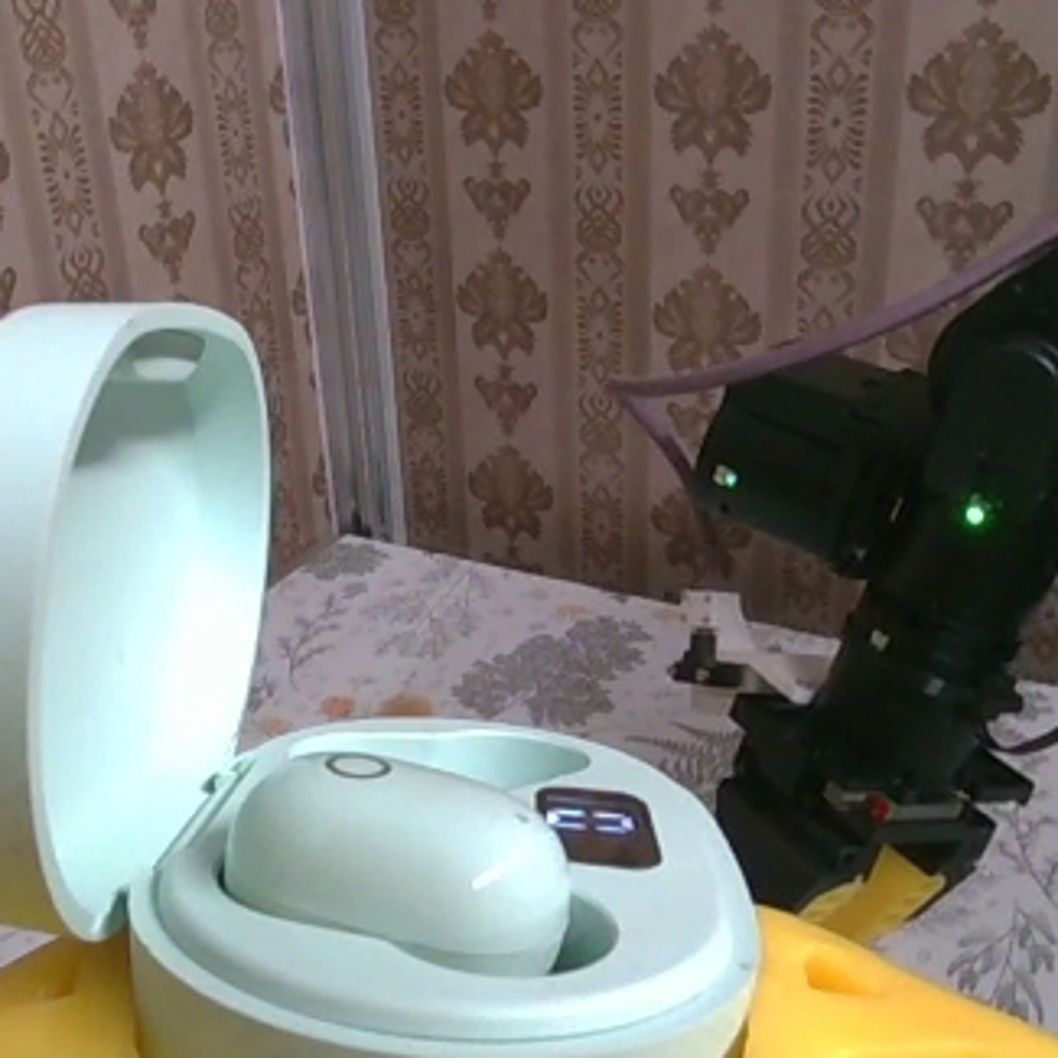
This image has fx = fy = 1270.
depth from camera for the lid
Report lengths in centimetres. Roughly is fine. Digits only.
7
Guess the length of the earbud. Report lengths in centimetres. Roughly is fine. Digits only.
2
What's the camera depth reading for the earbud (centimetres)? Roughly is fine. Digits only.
8
